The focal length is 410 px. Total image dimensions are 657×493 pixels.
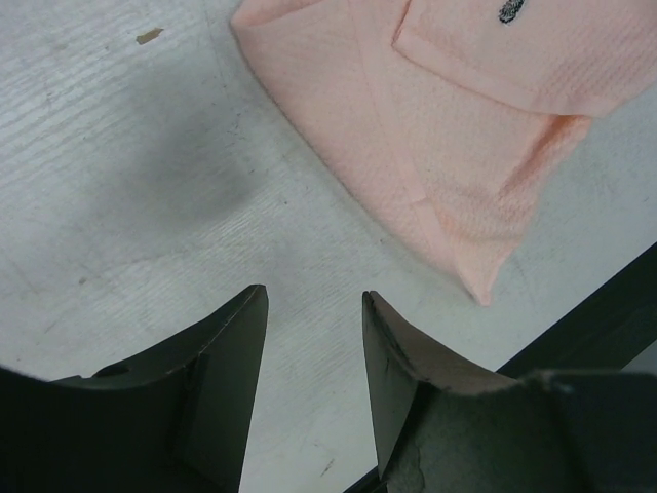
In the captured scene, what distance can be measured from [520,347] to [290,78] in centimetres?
30.5

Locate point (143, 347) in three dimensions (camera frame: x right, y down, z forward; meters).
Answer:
(-0.105, 0.055, 0.230)

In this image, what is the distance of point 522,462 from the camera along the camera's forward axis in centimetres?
3.6

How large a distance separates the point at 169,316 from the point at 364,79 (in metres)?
0.173

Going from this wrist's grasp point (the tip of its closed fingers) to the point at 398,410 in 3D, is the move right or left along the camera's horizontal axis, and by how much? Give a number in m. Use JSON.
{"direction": "right", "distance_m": 0.019}

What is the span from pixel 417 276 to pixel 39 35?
9.69 inches

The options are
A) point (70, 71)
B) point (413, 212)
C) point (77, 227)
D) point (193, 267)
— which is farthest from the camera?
point (413, 212)

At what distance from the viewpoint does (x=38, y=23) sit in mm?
165

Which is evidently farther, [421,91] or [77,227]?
[421,91]

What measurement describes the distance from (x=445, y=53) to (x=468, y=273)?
0.155 metres

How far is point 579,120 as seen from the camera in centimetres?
27.0

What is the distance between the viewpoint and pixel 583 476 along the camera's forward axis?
0.095ft

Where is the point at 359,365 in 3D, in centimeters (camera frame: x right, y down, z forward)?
(2.5, 8.4, 29.7)

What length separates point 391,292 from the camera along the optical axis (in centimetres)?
28.4

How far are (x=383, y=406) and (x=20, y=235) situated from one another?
0.188 meters

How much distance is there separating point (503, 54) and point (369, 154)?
0.361 ft

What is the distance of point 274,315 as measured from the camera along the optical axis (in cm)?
25.5

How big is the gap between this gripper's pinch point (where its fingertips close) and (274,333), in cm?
11.9

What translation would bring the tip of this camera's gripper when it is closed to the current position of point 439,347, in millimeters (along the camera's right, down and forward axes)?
(30, 5, -59)

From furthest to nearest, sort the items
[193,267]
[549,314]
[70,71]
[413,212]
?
[549,314] > [413,212] > [193,267] > [70,71]

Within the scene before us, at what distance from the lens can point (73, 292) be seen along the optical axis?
0.205 metres

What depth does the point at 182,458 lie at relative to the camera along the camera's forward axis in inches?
2.69

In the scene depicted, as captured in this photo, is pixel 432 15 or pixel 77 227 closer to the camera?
pixel 77 227

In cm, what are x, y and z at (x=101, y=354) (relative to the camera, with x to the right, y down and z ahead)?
(-12.5, 5.7, 22.2)

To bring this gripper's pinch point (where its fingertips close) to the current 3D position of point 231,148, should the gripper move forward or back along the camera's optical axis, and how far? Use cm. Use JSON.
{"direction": "forward", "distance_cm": 6.2}

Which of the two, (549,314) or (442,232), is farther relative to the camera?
(549,314)

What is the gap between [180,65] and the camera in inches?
7.44
